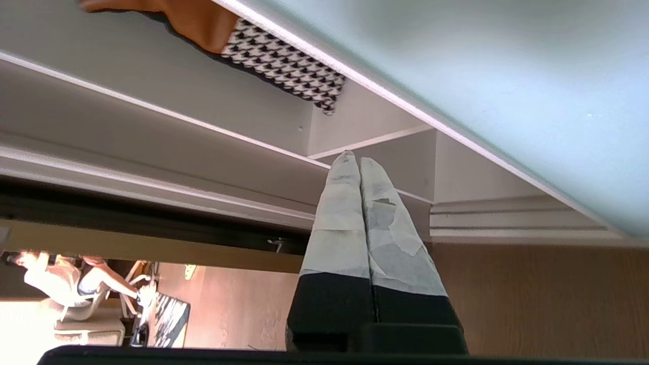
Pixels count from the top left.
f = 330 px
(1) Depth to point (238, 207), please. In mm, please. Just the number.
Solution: 609
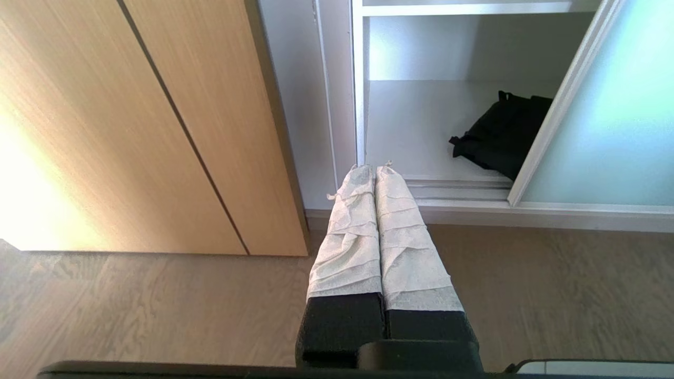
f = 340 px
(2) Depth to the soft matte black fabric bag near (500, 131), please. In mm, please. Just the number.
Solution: 959
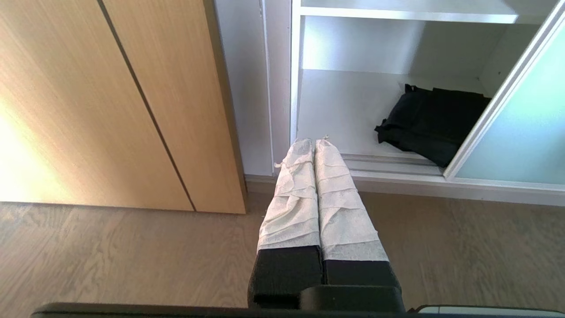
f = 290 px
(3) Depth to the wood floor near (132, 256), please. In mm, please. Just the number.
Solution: 803
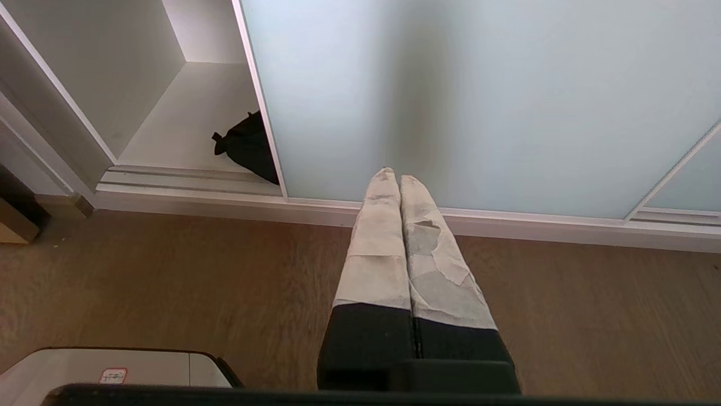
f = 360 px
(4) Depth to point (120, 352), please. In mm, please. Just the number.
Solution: 503
